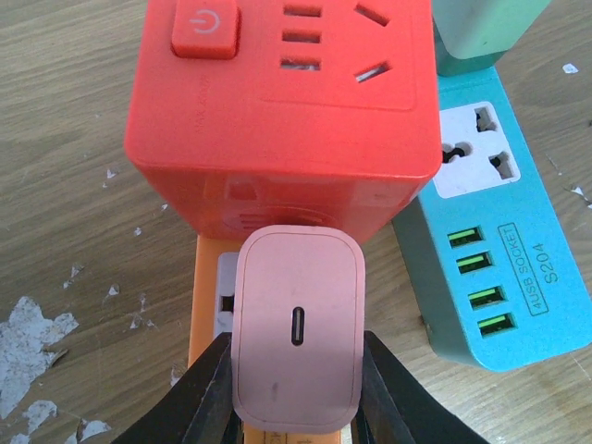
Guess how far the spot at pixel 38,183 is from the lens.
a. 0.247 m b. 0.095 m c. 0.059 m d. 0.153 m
d

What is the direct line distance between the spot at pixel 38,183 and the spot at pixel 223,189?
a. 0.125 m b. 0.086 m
a

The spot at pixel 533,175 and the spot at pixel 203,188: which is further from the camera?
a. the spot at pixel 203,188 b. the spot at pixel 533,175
b

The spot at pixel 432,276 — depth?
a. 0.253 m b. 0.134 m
b

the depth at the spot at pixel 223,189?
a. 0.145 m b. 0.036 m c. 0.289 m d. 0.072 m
d

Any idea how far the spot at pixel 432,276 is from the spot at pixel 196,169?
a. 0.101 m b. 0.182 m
a

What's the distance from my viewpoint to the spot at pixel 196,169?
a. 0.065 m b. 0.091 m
a

